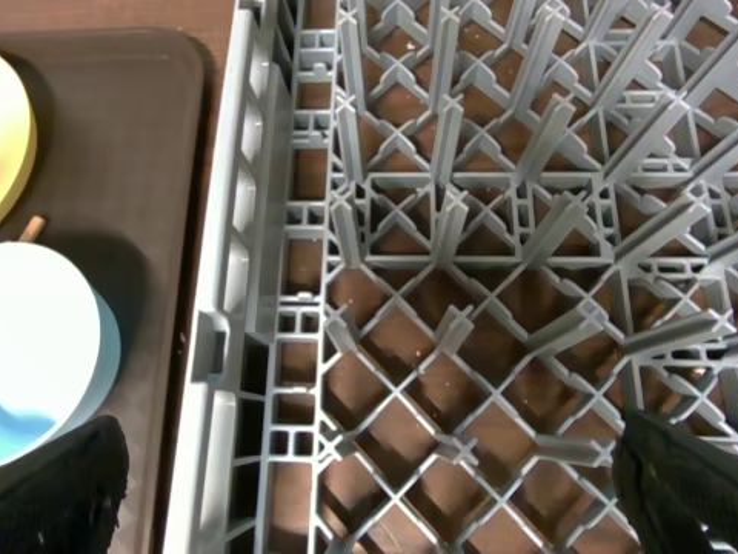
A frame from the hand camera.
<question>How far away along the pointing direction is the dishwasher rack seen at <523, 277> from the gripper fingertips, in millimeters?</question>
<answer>201 millimeters</answer>
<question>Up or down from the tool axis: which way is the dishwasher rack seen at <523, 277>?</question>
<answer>Down</answer>
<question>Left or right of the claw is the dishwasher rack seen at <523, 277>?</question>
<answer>Right</answer>
